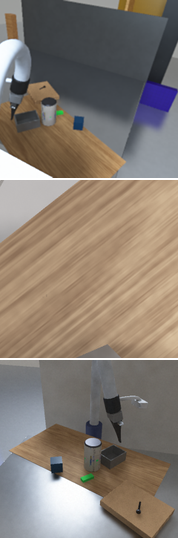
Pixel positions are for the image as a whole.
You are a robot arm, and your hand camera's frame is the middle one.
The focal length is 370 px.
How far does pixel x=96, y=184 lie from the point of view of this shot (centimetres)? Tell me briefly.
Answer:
Pixel x=96, y=184 appears at a camera distance of 21.7 centimetres.
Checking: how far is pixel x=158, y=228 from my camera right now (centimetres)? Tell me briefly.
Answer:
Pixel x=158, y=228 is at a depth of 22.7 centimetres.
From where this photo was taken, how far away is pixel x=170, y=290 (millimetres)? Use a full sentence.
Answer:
In this image, the depth of pixel x=170, y=290 is roughly 231 millimetres.
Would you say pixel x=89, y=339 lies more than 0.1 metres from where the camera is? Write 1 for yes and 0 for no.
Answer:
1
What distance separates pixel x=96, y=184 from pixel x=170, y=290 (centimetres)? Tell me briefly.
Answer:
The Euclidean distance from pixel x=96, y=184 to pixel x=170, y=290 measures 7.7 centimetres.
